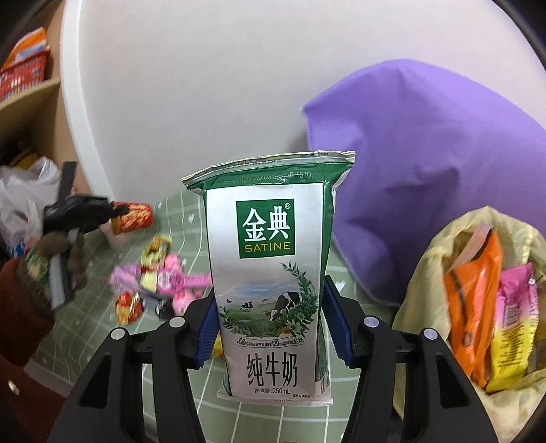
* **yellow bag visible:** 1.
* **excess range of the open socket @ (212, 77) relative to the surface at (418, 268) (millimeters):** Not visible.
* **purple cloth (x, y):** (427, 170)
